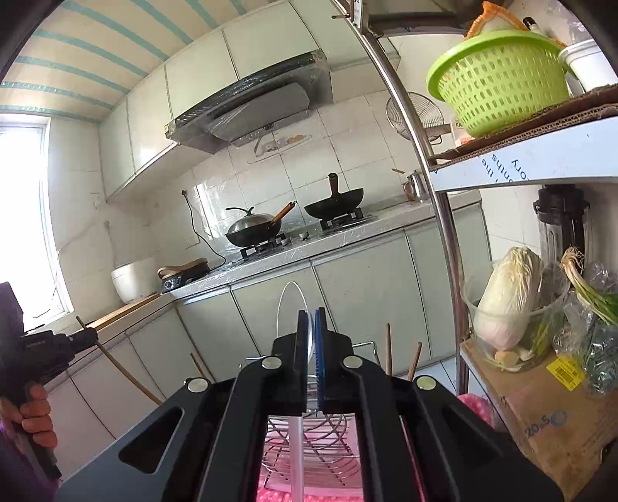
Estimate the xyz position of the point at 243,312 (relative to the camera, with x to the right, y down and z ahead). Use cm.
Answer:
(-30.6, 26.4, 103.9)

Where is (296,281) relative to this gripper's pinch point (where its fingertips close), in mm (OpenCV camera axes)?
(-58, 72, 845)

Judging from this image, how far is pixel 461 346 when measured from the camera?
1.423 ft

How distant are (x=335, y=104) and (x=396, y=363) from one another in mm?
1532

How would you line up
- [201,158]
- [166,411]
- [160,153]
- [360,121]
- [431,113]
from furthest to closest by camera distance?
[201,158] → [360,121] → [160,153] → [431,113] → [166,411]

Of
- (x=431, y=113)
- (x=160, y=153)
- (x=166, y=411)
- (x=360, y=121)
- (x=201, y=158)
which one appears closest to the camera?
(x=166, y=411)

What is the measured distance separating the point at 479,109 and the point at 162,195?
1.99 m

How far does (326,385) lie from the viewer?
0.07m

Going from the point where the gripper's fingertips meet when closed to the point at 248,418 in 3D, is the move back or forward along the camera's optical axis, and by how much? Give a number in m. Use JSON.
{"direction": "back", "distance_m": 0.076}

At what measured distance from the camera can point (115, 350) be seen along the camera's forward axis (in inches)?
25.47

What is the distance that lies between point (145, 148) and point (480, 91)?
1.62 meters

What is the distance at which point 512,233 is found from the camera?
24.91 inches

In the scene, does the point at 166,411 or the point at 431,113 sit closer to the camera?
the point at 166,411

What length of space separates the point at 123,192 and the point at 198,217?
63.4 cm

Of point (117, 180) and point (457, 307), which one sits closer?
point (457, 307)

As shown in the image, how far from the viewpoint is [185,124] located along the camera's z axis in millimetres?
958

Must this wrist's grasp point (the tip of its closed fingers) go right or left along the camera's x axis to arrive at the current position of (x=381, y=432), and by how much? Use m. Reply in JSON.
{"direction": "right", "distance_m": 0.018}

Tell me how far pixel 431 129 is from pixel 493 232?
2.179 ft

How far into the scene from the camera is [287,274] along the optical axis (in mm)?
974

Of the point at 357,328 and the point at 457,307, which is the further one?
the point at 357,328

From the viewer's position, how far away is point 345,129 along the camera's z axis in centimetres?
133.5

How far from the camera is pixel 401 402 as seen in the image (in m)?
0.07

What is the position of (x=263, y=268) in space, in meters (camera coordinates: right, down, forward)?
(-0.195, 0.055, 0.975)

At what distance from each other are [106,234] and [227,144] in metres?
1.07

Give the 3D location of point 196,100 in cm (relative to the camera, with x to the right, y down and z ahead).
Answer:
(-63.8, -86.4, 101.5)

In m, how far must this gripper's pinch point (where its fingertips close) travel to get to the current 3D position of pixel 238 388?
0.07

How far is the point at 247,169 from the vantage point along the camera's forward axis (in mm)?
1468
